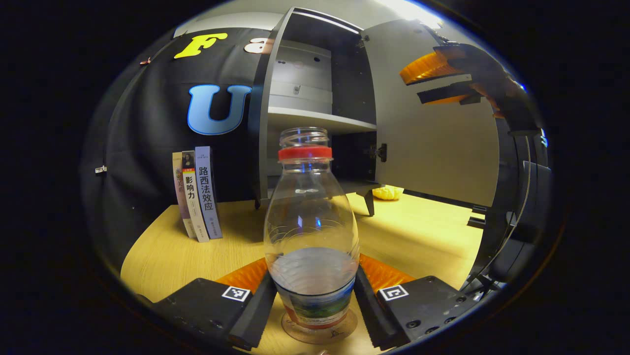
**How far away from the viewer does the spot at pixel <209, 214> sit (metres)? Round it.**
0.32

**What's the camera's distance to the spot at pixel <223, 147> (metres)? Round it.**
0.61

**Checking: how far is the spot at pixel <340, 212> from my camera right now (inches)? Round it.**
3

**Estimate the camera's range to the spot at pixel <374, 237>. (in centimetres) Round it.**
40

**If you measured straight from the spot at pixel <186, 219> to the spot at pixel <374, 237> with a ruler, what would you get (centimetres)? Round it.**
52

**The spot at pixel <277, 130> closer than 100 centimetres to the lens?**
Yes.

